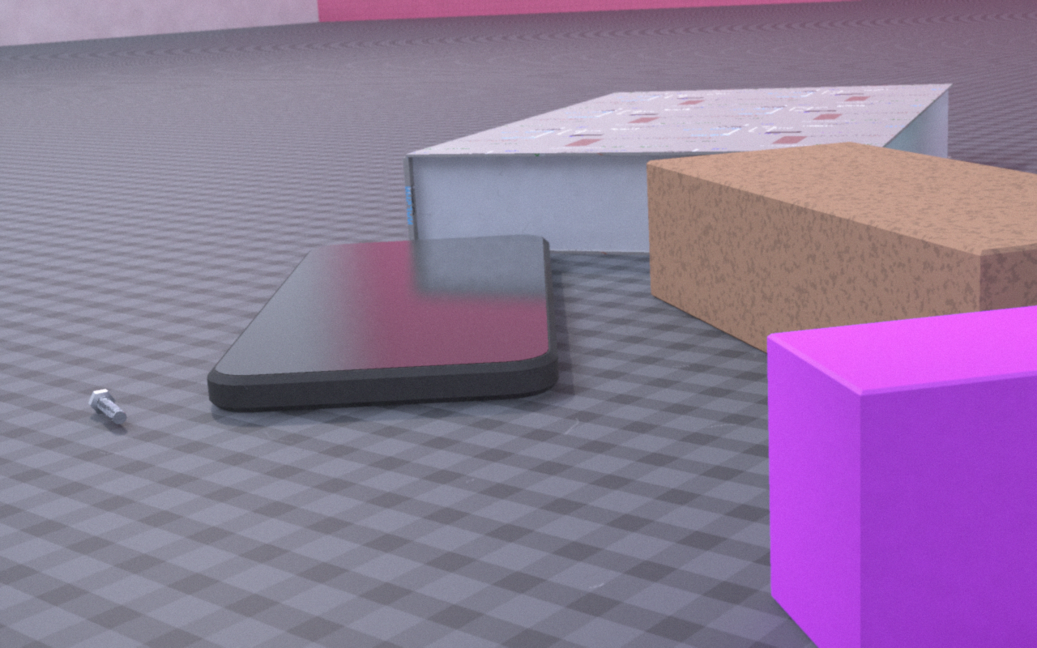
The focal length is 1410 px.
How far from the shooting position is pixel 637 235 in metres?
0.447

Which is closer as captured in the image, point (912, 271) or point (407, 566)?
point (407, 566)

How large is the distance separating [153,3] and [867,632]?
431.8 cm

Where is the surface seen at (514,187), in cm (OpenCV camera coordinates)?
(-0.1, -4.4, 45.9)

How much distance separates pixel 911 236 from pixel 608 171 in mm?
197

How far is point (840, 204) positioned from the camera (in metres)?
0.291

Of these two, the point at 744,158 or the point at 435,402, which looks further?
the point at 744,158

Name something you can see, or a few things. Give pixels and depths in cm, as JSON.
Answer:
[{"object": "phone", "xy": [399, 328], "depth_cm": 33.3}]

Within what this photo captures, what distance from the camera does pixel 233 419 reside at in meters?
0.296

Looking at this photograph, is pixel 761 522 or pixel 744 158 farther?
pixel 744 158

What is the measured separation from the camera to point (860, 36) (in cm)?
171.0

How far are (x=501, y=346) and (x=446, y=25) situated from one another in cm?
310.0

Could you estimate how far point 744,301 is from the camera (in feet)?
1.080

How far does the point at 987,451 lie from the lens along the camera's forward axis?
6.51 inches

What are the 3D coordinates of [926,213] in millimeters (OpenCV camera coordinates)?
(80, -22, 275)

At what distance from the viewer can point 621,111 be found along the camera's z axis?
22.66 inches

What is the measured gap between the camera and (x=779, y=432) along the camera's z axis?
0.188 metres

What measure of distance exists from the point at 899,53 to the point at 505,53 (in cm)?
59.2
